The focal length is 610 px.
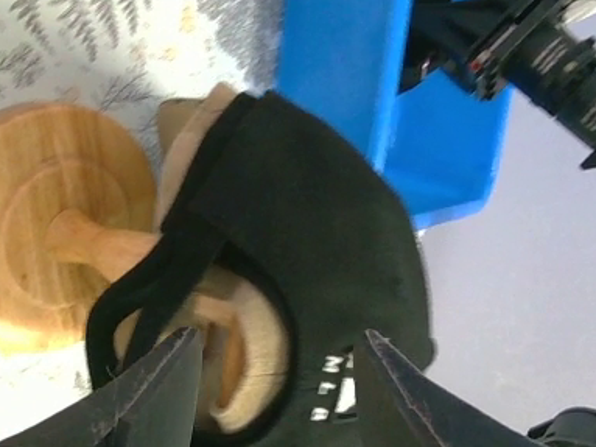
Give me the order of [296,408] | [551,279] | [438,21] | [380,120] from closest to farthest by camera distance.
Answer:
[296,408]
[380,120]
[438,21]
[551,279]

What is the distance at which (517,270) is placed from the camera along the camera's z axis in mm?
886

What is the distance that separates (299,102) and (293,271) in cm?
32.8

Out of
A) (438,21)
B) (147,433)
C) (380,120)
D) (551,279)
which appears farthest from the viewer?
(551,279)

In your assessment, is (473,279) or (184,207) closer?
(184,207)

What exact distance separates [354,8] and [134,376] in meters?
0.414

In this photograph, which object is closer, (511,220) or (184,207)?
(184,207)

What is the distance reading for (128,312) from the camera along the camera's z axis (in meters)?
0.223

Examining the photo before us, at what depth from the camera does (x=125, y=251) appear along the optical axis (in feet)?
1.040

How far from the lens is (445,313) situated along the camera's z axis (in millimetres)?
931

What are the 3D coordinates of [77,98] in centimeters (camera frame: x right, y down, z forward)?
(-13.9, -7.8, 38.1)

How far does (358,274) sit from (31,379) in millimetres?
274

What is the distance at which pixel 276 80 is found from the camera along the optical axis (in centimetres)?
54.1

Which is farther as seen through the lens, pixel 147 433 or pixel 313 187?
pixel 313 187

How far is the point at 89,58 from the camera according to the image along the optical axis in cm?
38.3

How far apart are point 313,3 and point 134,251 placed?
0.287 m

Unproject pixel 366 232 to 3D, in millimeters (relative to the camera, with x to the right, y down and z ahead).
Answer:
(26, 4, 235)

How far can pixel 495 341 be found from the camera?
0.892 m

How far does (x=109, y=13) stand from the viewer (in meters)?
0.388

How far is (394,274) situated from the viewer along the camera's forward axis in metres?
0.241

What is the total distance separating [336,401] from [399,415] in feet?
0.453

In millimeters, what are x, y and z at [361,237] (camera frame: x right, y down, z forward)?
(24, 6, 233)
